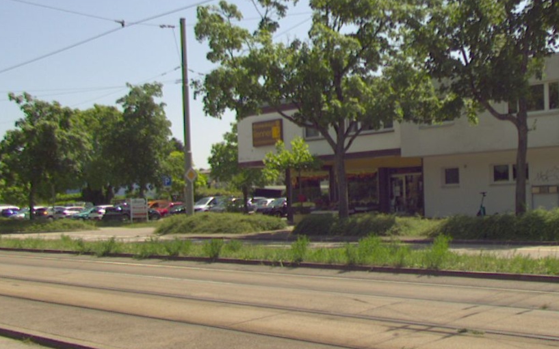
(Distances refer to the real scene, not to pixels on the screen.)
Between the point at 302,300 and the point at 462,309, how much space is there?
2.50 m

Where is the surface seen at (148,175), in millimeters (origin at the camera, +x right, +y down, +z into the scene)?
(-9074, 142, 48670)

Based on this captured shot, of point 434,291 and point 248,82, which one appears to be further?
point 248,82

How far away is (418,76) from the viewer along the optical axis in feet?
86.9

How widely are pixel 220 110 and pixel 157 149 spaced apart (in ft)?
63.6

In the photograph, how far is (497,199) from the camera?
3185cm

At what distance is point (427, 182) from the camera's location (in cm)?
3448

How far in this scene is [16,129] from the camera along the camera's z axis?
49.0 m

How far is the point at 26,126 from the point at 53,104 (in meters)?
2.35

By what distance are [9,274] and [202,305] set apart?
8.33 meters

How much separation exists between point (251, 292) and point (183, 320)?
2531 mm

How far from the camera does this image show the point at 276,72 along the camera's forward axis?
86.5ft

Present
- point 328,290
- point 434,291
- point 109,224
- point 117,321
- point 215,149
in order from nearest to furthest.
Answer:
point 117,321 → point 434,291 → point 328,290 → point 109,224 → point 215,149

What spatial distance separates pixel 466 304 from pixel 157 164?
1631 inches

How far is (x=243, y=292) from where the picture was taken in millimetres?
11243

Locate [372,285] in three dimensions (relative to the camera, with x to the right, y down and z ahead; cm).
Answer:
(162, 188, 1169)

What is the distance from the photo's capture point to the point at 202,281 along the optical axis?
1325 centimetres

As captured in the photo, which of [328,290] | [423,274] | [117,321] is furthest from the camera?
[423,274]

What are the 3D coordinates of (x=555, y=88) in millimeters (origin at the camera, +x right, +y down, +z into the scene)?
(12886, -3903, 31299)

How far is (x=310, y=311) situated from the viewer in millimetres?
8945

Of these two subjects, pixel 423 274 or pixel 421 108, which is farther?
pixel 421 108

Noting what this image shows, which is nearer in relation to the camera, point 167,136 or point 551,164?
point 551,164

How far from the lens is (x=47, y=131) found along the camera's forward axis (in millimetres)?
44030
